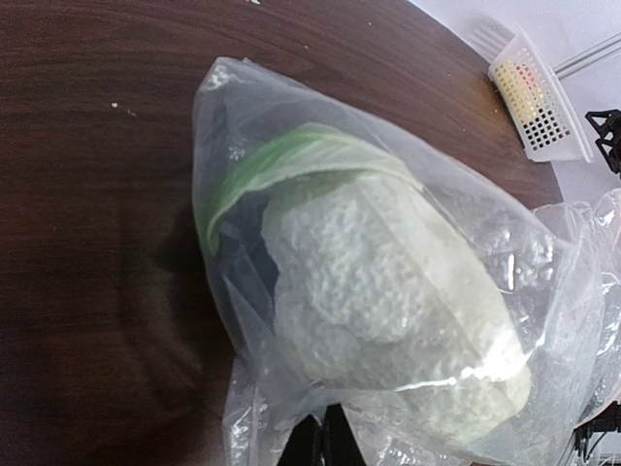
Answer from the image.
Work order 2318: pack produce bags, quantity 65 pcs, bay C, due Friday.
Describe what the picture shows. A white cauliflower with a green leaf sits in a clear plastic bag above a dark brown wood-grain surface, with the dark tips of a gripper at the bottom edge and a white perforated basket at the top right.
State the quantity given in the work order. 65 pcs
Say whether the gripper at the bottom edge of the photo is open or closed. Looks closed or nearly closed
For this image, determine the depth of the spot at column 153, row 169. Give it in mm. Roughly is fine. Leave out the unit. 128
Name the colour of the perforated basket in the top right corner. White
How far is the spot at column 377, row 216 from where the picture was taken, in mm? Roughly is fine. Leave out the unit. 76
Give me the range from the camera to the cauliflower at column 389, row 301. Give it in mm. Roughly is fine. Leave out the unit. 73
